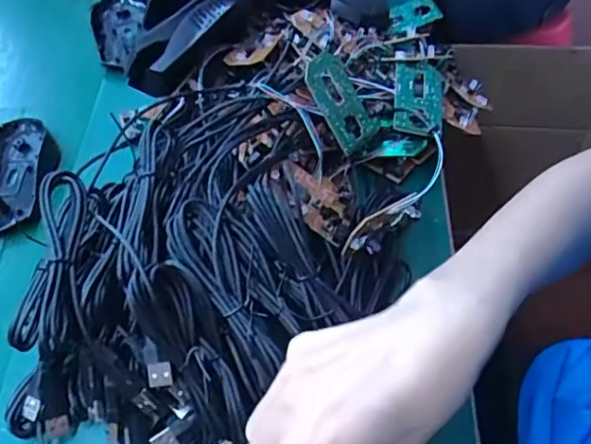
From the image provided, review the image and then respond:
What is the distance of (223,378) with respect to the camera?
285 mm

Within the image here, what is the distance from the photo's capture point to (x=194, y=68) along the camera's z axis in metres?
0.456

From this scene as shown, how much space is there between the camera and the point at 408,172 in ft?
1.392

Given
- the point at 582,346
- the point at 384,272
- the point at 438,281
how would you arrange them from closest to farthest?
the point at 438,281
the point at 384,272
the point at 582,346

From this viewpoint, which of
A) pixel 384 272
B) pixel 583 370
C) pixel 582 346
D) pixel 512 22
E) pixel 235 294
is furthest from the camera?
pixel 512 22

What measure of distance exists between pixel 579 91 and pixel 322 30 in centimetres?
63.9

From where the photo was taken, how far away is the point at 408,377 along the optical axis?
21.7 cm

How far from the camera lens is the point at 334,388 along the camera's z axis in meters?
0.220

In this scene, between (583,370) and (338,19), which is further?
(338,19)

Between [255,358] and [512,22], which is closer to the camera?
[255,358]

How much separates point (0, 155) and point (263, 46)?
0.239 m

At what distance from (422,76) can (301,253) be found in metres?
0.188

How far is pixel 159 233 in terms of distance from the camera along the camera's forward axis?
303mm

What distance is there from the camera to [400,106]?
15.50 inches

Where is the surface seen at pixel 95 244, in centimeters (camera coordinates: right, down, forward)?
(-11.9, 1.4, 32.3)

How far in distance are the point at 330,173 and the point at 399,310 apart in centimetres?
18.4

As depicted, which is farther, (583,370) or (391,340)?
(583,370)

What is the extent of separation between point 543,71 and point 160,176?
70.8 cm

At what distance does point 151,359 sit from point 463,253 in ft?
0.582

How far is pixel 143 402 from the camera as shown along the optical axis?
287 millimetres

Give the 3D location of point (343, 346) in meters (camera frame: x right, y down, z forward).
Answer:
(0.022, 0.057, 0.239)

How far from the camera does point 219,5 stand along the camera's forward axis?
42.7 centimetres

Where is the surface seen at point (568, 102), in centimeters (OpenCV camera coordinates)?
(47.2, -20.4, 91.7)
